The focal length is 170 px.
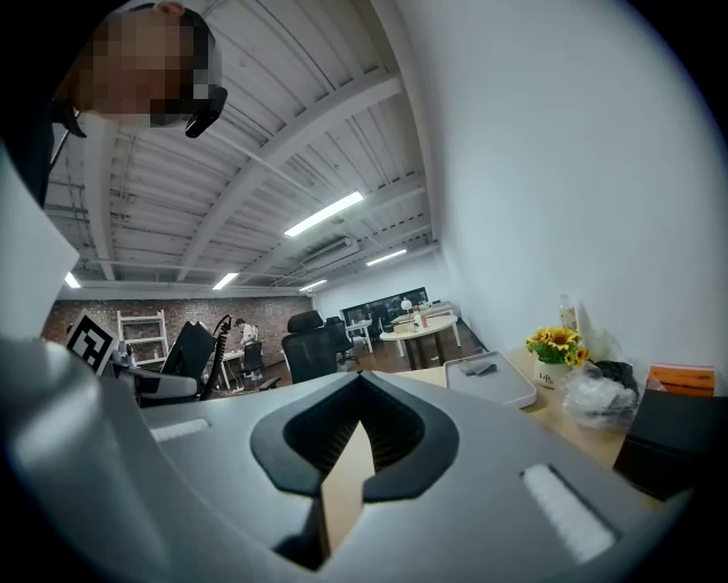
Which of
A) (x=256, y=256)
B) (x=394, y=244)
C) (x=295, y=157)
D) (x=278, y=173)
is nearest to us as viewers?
(x=278, y=173)

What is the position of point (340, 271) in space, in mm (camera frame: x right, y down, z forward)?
(-691, -513, 4986)

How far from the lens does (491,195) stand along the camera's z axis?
0.842m

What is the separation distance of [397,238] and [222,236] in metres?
3.978

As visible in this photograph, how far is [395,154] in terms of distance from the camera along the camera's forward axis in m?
2.016

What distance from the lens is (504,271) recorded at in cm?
105.3

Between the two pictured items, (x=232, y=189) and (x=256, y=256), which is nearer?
(x=232, y=189)

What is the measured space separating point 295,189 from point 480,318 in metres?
3.325

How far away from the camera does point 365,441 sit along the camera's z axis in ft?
1.338

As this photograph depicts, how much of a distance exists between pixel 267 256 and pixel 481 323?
178.57 inches

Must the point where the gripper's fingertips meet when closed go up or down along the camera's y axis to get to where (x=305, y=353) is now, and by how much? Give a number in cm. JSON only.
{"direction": "down", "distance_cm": 50.9}

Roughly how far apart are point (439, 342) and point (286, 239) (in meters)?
3.548

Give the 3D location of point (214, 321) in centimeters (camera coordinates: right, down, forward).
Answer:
(-406.6, 88.7, 375.5)

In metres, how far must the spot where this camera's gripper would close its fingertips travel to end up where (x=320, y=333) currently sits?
1.431

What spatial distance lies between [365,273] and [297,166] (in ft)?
11.158

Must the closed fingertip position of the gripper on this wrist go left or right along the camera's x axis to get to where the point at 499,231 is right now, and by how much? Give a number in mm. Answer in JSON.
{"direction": "right", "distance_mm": 899}

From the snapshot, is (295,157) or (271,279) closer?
(295,157)

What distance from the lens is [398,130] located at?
1.617 meters

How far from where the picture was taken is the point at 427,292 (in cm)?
457.1

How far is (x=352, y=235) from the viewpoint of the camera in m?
4.243

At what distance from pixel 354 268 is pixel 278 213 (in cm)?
268.4

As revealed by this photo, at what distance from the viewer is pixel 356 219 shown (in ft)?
9.617

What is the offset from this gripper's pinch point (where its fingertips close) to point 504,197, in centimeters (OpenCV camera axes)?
(76.8, -54.9, 60.6)

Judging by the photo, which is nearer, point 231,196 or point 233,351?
point 231,196

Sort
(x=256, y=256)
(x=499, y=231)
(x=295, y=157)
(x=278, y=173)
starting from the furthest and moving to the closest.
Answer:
(x=256, y=256) → (x=295, y=157) → (x=278, y=173) → (x=499, y=231)

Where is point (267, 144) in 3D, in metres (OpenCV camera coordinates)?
(-0.985, -1.483, 1.307)

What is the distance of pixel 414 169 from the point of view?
2.364 meters
